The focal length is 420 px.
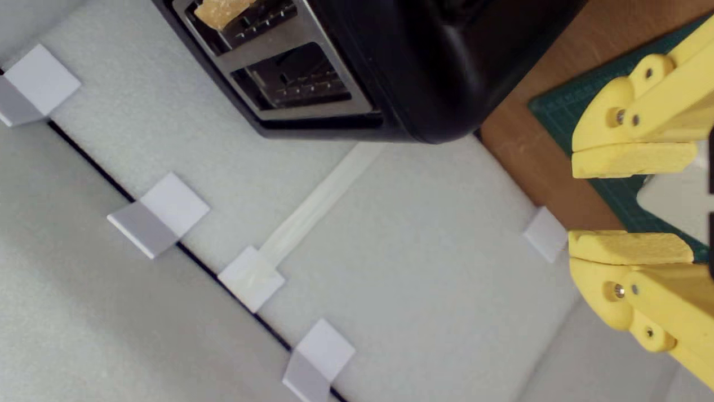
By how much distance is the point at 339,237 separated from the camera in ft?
2.07

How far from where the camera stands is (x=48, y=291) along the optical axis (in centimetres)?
40.5

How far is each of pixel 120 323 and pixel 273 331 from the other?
0.21 metres

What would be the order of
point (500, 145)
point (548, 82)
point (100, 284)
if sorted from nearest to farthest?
point (100, 284) < point (548, 82) < point (500, 145)

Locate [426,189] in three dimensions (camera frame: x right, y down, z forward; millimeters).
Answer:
(114, -19, 690)

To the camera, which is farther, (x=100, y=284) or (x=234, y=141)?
(x=234, y=141)

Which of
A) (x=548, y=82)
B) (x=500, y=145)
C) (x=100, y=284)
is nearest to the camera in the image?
(x=100, y=284)

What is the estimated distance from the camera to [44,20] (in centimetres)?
52.2

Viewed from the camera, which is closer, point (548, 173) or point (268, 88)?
point (268, 88)

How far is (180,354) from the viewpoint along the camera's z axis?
0.46 meters

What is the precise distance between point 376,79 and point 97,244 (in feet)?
1.24

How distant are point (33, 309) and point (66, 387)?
81 millimetres

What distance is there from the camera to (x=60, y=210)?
464mm

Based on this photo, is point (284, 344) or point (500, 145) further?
point (500, 145)

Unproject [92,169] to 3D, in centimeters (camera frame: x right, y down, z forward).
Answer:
(-34.2, -4.0, 53.2)

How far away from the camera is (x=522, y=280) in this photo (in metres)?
0.73

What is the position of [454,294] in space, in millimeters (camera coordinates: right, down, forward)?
(158, 151, 680)

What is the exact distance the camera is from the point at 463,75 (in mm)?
275

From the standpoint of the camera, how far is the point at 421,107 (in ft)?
0.97

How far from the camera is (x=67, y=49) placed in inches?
21.48

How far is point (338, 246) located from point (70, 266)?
1.106ft

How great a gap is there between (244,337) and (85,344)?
0.618 ft

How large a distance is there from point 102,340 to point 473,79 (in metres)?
0.42
